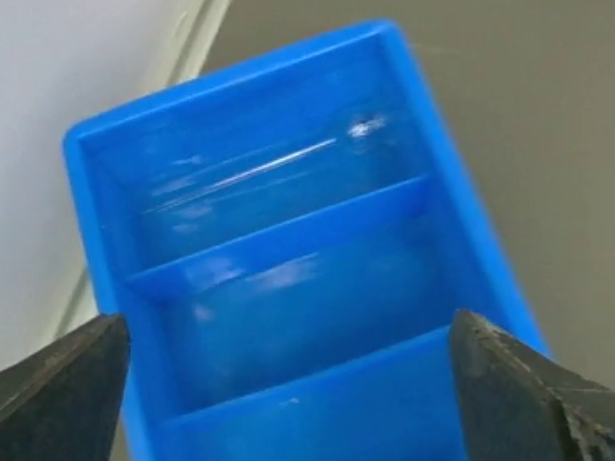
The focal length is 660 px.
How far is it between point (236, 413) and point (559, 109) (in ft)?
0.926

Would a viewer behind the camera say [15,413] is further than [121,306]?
No

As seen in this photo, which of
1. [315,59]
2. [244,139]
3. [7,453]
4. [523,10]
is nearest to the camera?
[7,453]

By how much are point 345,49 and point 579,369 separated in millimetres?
225

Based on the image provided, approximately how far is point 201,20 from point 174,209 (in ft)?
0.524

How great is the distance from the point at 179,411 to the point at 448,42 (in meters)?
0.305

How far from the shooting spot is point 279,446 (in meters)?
0.371

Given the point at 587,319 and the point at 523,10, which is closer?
the point at 587,319

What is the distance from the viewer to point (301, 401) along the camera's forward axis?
37.8 centimetres

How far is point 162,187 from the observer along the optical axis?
1.411 ft

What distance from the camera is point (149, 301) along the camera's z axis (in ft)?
1.276

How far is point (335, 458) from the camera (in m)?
0.366

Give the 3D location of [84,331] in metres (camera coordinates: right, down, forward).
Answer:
(-0.045, 0.021, 0.130)

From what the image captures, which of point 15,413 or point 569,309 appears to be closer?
point 15,413

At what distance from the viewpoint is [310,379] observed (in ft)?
1.077

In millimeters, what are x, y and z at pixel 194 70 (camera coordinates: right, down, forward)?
(-83, -117, 479)

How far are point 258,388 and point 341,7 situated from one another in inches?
10.99

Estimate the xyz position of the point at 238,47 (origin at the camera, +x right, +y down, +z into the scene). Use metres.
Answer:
(-0.051, -0.134, 0.480)

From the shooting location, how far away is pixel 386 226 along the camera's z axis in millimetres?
402

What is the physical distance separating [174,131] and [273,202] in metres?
0.079

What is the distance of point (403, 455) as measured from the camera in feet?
1.192

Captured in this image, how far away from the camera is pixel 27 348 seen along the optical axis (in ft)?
1.406

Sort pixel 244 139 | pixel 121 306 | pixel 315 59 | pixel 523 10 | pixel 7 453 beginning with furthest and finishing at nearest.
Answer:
pixel 523 10 > pixel 244 139 > pixel 315 59 > pixel 121 306 > pixel 7 453
